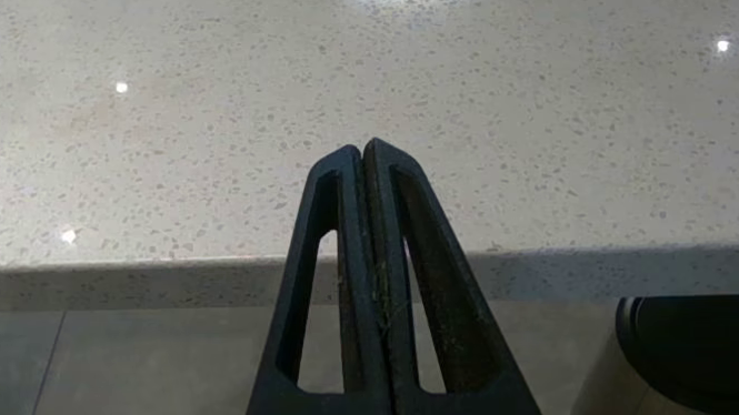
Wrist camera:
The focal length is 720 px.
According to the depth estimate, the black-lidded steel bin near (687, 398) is 82.1 centimeters from the camera.
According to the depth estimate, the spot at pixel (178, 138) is 36.3 centimeters from the camera.
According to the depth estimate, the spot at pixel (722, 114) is 35.2 centimeters from the camera.
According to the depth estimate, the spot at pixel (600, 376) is 95.0 centimeters from the camera.
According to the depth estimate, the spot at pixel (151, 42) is 42.0 centimeters from the camera.
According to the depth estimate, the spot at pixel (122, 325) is 124.0 centimeters from the camera.
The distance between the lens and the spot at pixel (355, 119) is 36.4 centimeters.
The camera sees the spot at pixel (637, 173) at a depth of 32.9 centimeters.
